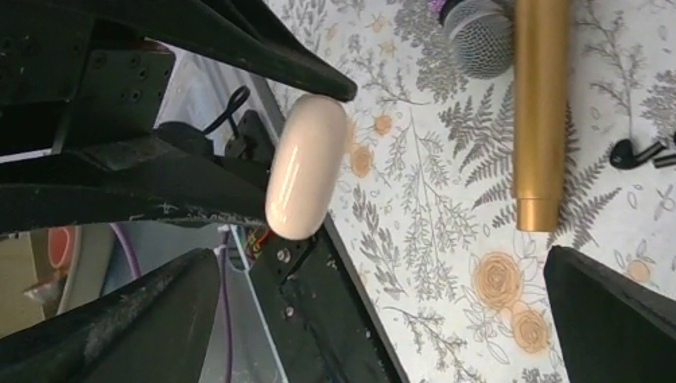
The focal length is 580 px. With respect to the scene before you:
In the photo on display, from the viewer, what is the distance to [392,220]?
0.481 metres

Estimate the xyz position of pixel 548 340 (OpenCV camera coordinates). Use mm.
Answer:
(134, 95, 361)

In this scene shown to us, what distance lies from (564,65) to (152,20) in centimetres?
26.2

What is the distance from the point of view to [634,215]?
0.325m

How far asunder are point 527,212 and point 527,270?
47 mm

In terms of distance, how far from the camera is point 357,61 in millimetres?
538

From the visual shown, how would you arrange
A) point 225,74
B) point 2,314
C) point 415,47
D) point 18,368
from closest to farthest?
point 18,368
point 415,47
point 225,74
point 2,314

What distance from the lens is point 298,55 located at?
0.726 ft

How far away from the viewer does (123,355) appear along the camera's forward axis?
98 millimetres

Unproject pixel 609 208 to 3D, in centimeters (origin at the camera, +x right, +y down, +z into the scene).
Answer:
(16.3, 1.0, 33.7)

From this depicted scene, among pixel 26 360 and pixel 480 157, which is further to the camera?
pixel 480 157

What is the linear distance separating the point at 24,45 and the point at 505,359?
32.8cm

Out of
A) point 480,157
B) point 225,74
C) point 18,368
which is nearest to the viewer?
point 18,368

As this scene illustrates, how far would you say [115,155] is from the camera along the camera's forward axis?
9.12 inches

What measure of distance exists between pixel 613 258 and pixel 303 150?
8.89 inches

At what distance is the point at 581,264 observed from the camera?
0.121 meters

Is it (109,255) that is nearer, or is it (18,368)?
(18,368)

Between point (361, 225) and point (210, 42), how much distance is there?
333 millimetres

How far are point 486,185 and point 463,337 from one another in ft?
0.362

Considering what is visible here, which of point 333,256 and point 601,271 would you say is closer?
point 601,271

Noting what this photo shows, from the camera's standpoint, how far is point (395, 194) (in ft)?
1.582

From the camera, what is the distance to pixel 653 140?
0.321 metres

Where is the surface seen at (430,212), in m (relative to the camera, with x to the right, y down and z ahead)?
(0.073, 0.016, 0.450)
